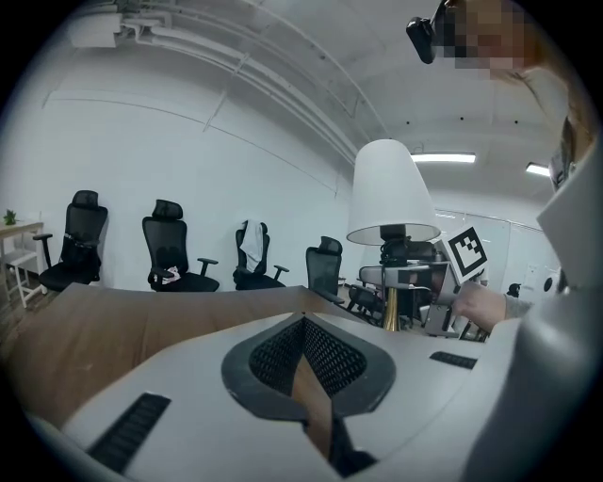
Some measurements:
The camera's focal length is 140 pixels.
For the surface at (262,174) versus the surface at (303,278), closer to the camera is the surface at (262,174).
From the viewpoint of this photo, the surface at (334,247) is 1.46 m away.
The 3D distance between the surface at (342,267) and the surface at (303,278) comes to 1.17 m.
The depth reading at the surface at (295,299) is 0.74 m.
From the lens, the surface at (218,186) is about 1.48 m away.
